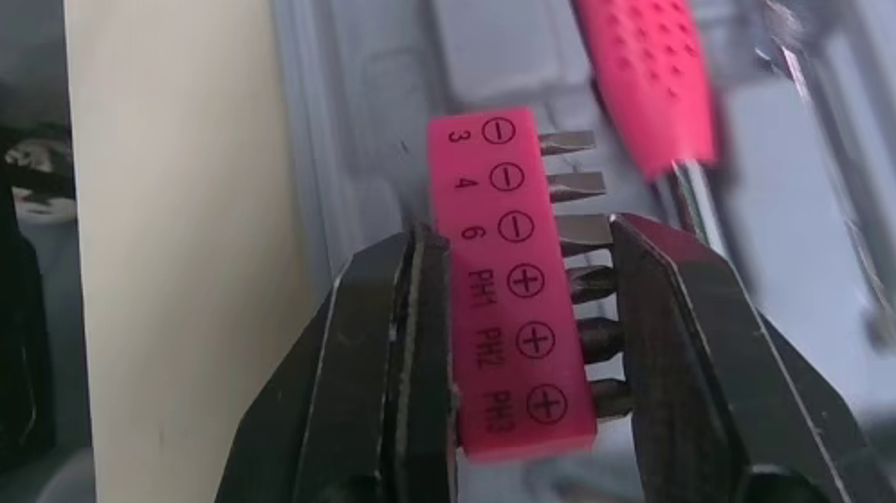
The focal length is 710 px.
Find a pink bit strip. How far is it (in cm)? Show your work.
Pixel: (491, 190)
Edges: (487, 112), (532, 456)
Size in the image = sqrt((532 - 487)**2 + (456 - 112)**2) = 347 px
Physical size ~ 4.9 cm
Distance from the camera = focal length * physical size / size in the image = 710 * 4.9 / 347 = 10.0 cm
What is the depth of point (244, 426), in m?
0.063
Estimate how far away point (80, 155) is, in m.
0.148
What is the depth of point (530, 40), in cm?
13.5
